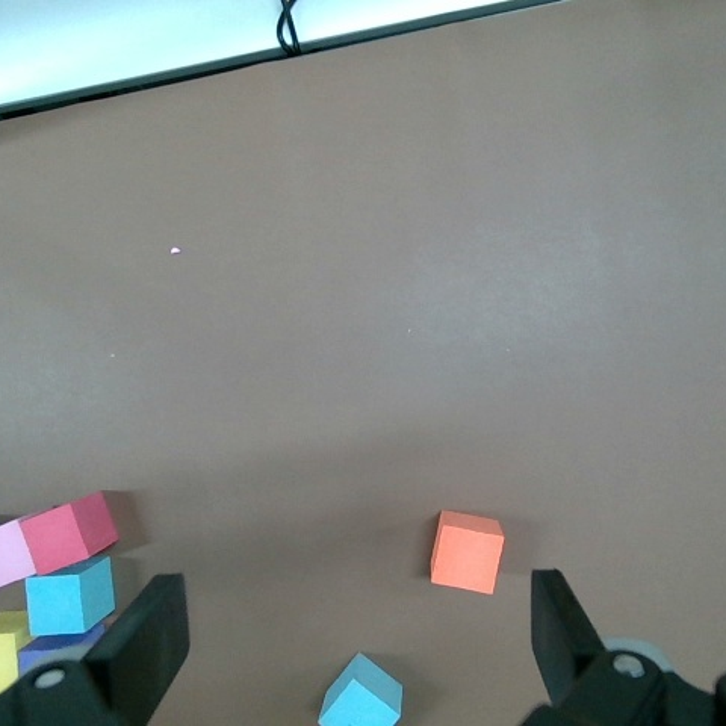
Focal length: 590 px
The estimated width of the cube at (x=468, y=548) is six centimetres.
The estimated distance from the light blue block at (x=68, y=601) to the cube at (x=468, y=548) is forty-one centimetres.
